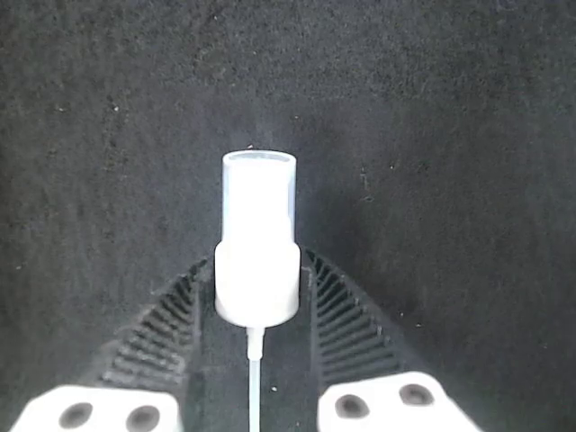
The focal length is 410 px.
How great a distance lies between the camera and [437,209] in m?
0.143

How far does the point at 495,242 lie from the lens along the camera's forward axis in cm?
14.3

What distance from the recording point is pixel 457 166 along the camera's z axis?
0.143 m

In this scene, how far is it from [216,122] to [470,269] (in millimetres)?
103

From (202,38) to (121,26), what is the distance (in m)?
0.028

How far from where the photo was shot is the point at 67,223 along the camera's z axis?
143mm

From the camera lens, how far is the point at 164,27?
0.143 metres

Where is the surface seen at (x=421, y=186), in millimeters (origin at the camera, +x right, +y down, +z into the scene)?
(49, -9, 143)

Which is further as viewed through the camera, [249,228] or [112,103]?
[112,103]

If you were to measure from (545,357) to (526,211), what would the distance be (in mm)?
52

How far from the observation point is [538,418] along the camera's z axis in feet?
0.472

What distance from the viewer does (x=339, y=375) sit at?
8.8 cm

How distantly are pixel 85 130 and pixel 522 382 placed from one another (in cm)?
17.7

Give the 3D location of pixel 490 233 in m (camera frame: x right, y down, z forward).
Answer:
(0.072, 0.008, 0.143)

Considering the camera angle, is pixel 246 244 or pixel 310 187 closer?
pixel 246 244

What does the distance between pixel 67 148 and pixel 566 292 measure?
179 mm

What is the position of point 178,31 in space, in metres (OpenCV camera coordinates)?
(-0.036, -0.063, 0.143)

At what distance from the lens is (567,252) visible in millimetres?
141

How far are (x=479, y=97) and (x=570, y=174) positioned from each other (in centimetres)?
4.1

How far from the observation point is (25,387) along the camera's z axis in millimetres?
143
